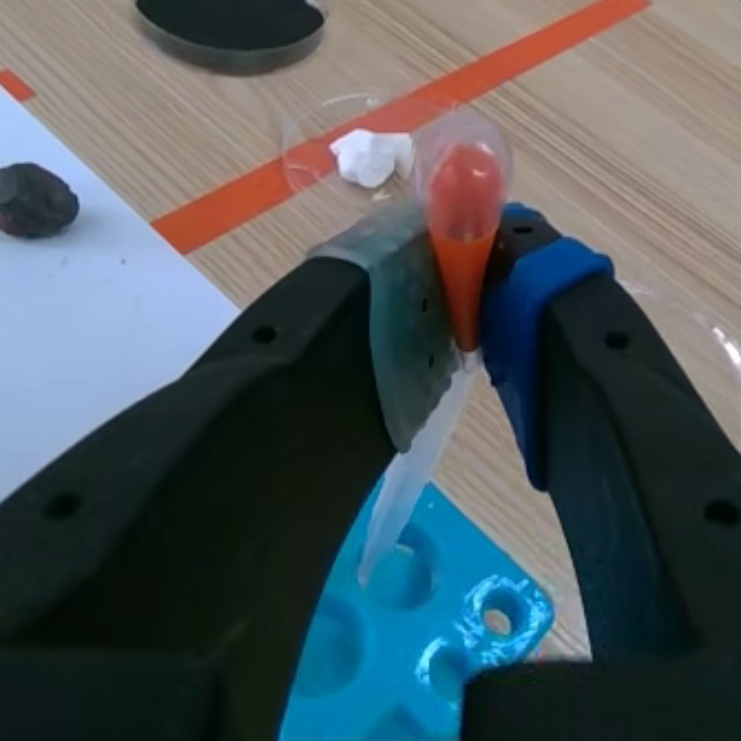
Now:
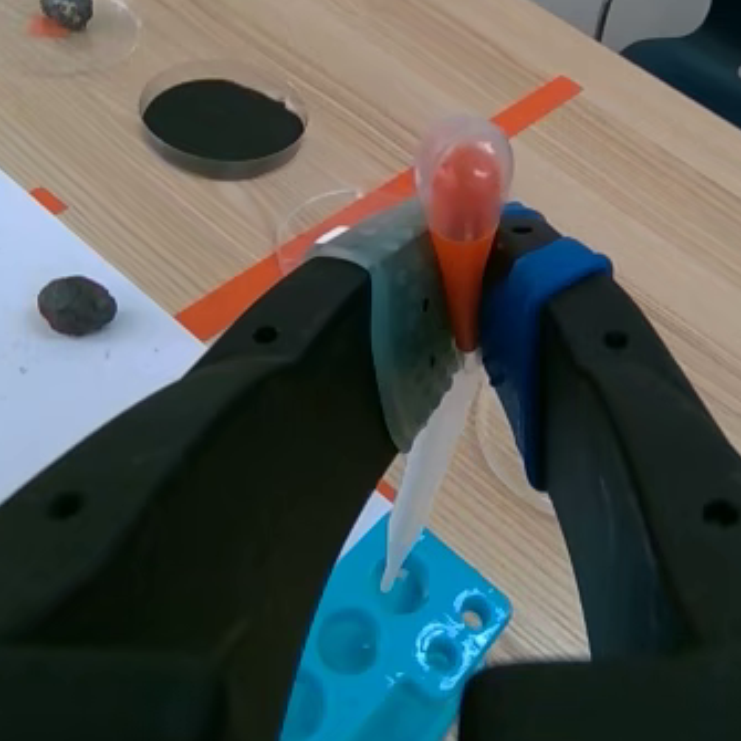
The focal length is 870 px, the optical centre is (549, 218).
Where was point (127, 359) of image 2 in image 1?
[87, 269]
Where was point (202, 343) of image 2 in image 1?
[181, 256]
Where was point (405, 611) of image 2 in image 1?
[408, 608]
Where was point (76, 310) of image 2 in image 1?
[26, 206]
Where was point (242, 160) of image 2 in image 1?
[248, 51]
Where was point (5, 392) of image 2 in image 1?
out of view
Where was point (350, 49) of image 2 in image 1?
out of view
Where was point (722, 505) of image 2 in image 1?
on the gripper
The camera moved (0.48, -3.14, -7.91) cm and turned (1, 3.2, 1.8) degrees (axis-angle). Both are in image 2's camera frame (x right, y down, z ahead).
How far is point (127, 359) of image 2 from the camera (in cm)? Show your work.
Same point in image 1: (87, 269)
Lens distortion: small
Corrected for the turn = (87, 269) rotated by (-1, -3.2, -1.8) degrees = (24, 302)
Disparity in x = 24 - 127 = -103 px
Pixels from centre = 24 - 549 = -525 px
Depth = (focal length * move right - pixels from centre * move ahead) / disparity = (870 * 0.48 - (-525) * (-7.91)) / (-103) = (417.6 - 4152.75) / (-103) = -3735.15 / (-103) = 36.3 cm
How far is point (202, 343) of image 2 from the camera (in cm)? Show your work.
Same point in image 1: (181, 256)
Lens distortion: small
Corrected for the turn = (181, 256) rotated by (-1, -3.2, -1.8) degrees = (124, 285)
Disparity in x = 124 - 202 = -78 px
Pixels from centre = 124 - 549 = -425 px
Depth = (focal length * move right - pixels from centre * move ahead) / disparity = (870 * 0.48 - (-425) * (-7.91)) / (-78) = (417.6 - 3361.75) / (-78) = -2944.15 / (-78) = 37.7 cm
